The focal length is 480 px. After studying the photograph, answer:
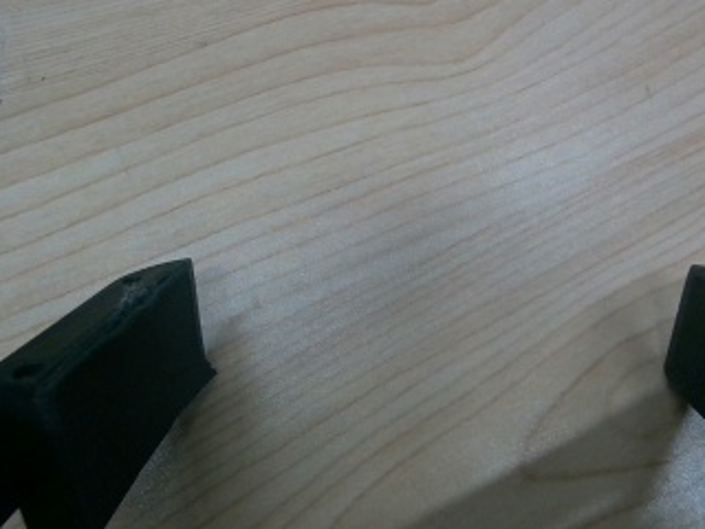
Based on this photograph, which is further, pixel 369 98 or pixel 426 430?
pixel 369 98

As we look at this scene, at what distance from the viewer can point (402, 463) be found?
8.9 cm

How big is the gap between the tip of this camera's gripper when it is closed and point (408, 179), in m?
0.029

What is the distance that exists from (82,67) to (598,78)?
0.142m

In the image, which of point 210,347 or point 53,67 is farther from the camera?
point 53,67

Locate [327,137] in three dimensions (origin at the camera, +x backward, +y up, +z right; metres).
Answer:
(-0.122, 0.032, -0.006)

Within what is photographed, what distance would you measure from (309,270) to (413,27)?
8.0 centimetres

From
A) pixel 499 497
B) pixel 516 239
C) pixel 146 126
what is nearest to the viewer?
pixel 499 497

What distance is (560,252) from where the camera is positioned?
0.105 m

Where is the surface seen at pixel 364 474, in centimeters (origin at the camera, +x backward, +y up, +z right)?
(-8.9, -3.9, 0.2)

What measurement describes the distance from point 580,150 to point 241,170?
84 millimetres

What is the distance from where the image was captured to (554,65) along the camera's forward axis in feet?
0.419

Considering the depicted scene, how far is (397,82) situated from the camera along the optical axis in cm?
12.8

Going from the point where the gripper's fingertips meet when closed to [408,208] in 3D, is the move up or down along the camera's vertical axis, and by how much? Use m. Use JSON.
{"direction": "up", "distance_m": 0.021}

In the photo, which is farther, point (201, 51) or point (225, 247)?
point (201, 51)

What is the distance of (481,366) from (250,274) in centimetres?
5.4

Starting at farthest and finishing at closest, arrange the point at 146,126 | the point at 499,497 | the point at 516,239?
the point at 146,126 > the point at 516,239 > the point at 499,497

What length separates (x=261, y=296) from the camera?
0.346 ft

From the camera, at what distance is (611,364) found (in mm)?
94

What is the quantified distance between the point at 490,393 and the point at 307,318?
4.1 centimetres

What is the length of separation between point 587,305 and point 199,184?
9.4 cm

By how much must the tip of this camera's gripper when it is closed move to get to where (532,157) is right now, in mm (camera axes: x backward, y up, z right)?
(-3, 34, 26)

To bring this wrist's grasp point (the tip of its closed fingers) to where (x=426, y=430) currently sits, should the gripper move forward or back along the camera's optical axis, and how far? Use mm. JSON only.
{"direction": "back", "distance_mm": 21}

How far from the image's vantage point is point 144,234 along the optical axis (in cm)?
11.4

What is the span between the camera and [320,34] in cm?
13.8

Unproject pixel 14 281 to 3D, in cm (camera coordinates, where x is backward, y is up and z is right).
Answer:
(-11.1, -0.4, -7.4)

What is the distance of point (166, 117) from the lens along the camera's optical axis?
0.419ft
